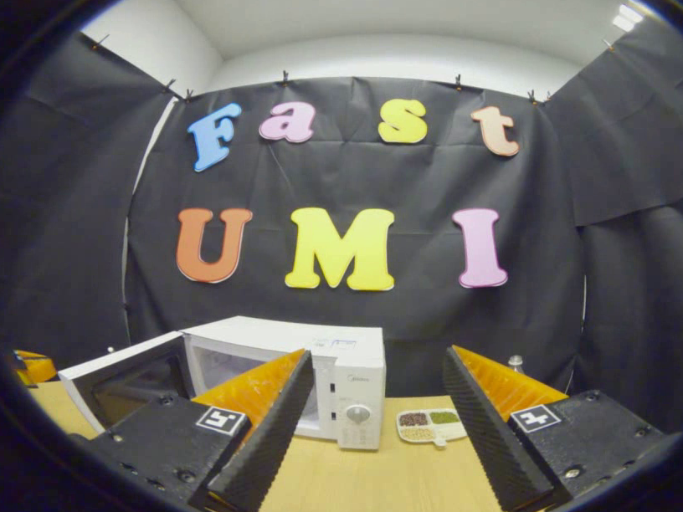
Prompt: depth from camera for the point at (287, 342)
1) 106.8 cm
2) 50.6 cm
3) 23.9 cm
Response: 2

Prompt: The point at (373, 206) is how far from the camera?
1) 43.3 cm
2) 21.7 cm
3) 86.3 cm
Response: 3

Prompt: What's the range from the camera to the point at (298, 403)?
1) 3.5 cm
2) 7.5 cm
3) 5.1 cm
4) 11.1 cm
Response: 4

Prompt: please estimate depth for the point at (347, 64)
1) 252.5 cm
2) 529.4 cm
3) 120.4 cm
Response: 3

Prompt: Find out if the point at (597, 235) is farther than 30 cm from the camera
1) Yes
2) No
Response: 1

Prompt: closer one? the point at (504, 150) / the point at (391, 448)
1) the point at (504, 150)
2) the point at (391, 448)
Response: 2

